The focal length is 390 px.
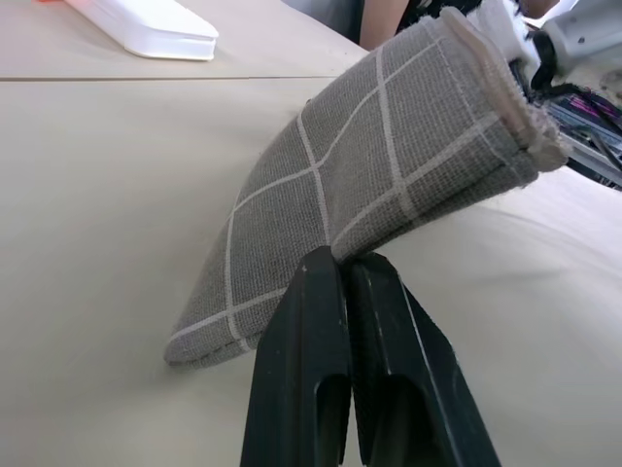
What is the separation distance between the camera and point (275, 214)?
0.122 metres

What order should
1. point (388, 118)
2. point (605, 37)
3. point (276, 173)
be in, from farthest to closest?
point (605, 37)
point (276, 173)
point (388, 118)

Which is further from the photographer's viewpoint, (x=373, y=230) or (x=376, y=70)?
(x=376, y=70)

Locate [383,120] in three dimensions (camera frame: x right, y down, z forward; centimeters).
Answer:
(1.9, -2.9, 9.8)

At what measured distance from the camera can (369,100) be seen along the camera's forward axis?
0.116 meters

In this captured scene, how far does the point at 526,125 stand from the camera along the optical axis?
0.065m

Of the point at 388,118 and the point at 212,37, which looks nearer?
the point at 388,118

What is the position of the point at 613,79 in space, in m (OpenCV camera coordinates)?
(0.223, -0.114, 0.277)

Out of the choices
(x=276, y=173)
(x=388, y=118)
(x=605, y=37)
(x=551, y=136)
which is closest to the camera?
(x=551, y=136)

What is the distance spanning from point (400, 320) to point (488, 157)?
3.2cm

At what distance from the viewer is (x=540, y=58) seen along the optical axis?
0.938 ft

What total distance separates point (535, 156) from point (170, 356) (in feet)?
0.348

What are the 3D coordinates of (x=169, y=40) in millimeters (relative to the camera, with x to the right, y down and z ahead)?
(-109, -151, 295)

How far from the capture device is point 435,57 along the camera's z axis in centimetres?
9.6

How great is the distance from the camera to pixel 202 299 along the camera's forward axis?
0.377 feet

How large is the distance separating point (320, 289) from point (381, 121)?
0.052 m

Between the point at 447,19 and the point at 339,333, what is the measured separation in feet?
0.312

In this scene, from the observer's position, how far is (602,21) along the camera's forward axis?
265mm

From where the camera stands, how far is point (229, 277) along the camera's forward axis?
0.371 feet

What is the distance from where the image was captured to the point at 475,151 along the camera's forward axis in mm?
68

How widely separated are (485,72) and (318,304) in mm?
59

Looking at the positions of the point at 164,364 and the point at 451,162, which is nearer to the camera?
the point at 451,162
